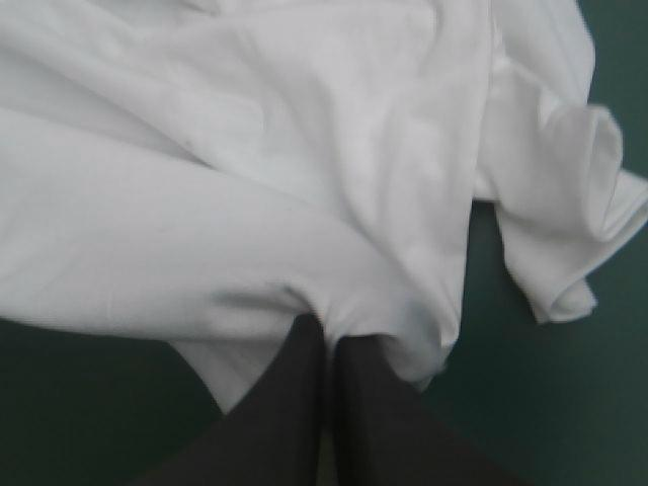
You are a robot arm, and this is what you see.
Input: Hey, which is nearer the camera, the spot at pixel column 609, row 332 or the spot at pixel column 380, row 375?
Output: the spot at pixel column 380, row 375
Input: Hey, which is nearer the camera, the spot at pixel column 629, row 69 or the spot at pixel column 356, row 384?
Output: the spot at pixel column 356, row 384
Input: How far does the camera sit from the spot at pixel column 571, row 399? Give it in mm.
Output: 195 mm
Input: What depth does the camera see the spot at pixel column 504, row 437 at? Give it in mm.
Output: 200 mm
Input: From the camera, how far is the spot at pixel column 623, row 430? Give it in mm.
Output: 188 mm
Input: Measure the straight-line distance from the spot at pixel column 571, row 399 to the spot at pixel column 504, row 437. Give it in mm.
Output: 30 mm
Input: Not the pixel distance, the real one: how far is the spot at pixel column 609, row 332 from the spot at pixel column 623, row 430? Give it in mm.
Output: 36 mm
